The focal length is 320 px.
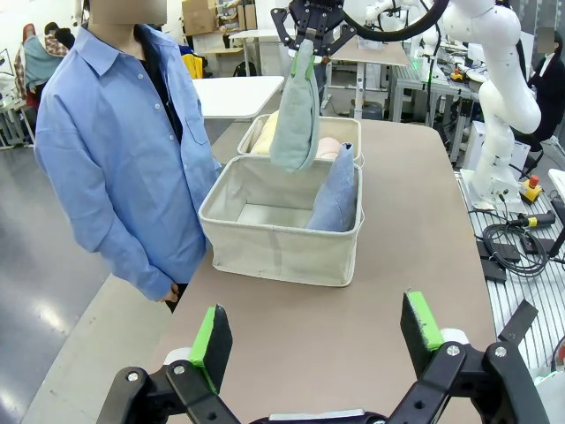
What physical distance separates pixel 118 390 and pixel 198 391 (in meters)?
0.025

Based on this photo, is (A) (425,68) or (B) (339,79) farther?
(B) (339,79)

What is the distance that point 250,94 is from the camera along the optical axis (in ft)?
4.803

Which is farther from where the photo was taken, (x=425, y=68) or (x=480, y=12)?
(x=425, y=68)

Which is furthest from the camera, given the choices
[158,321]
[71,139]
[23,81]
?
[23,81]

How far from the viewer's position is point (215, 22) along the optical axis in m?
3.683

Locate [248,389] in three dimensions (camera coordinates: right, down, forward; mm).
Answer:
(-50, 266, 440)

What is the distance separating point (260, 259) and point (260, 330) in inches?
5.12

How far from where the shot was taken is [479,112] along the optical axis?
2.270 metres

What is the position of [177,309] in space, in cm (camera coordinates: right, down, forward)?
(-19.3, 17.2, 55.4)

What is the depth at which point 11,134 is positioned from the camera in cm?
339.8

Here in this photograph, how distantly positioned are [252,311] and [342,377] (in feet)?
0.648

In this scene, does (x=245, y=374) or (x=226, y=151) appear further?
(x=226, y=151)

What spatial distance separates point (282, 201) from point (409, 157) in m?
0.456

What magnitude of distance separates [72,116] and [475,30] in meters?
0.893

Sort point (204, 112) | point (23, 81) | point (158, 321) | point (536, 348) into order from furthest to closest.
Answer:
point (23, 81), point (158, 321), point (204, 112), point (536, 348)

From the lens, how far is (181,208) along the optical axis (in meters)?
0.762

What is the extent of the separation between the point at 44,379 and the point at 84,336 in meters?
0.360

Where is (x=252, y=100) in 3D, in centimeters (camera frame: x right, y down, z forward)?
(-13.5, -53.5, 140.7)

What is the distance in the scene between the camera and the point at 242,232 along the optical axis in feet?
1.772

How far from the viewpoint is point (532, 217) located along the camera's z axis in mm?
826

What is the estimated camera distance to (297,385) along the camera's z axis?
0.443m

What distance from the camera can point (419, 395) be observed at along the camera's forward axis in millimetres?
71
